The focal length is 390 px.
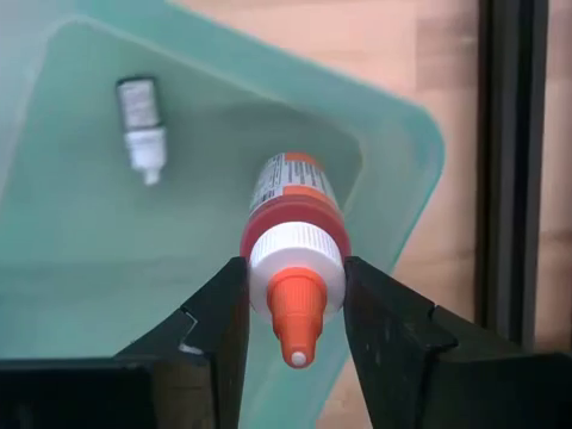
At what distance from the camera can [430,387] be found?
0.219 feet

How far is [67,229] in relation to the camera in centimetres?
20.0

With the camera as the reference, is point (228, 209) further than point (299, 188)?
Yes

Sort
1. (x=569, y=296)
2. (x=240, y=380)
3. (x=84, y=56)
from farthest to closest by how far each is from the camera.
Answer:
(x=569, y=296), (x=84, y=56), (x=240, y=380)

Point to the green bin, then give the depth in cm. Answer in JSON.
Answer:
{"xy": [31, 262], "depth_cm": 20.2}

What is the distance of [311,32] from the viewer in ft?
0.622

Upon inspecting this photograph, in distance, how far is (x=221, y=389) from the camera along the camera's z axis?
0.211ft

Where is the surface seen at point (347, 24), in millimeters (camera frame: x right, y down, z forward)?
(30, -93, 190)

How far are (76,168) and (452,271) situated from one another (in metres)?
0.207

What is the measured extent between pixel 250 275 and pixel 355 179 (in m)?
0.118

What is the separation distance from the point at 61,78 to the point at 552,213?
0.264 meters

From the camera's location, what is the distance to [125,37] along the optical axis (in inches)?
7.27

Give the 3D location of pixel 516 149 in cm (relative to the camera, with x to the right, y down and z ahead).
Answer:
(11.1, -3.1, 19.2)

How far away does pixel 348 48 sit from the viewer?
192mm

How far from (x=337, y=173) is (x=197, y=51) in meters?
0.093

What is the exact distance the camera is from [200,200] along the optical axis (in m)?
0.201

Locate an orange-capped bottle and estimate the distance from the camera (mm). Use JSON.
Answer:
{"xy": [293, 243], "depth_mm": 100}

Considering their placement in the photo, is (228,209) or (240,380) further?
(228,209)

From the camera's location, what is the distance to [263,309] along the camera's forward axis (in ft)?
0.336
